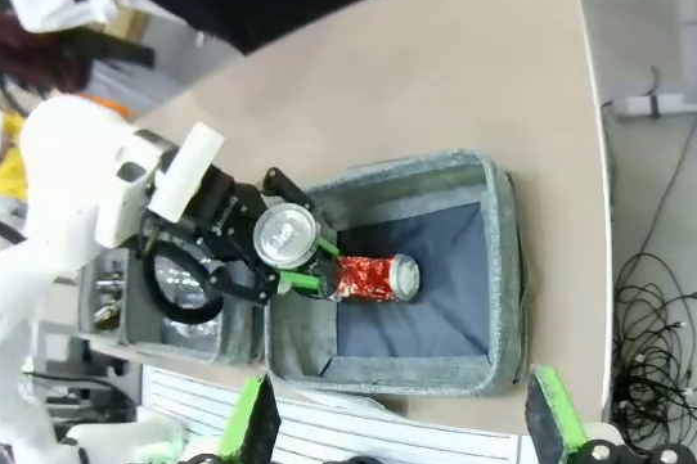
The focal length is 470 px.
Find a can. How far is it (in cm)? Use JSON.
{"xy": [372, 279], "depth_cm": 48.6}
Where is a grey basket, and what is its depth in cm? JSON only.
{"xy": [423, 185], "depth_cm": 49.8}
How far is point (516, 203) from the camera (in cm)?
47.0
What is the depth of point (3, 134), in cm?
184.8
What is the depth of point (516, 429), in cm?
42.1
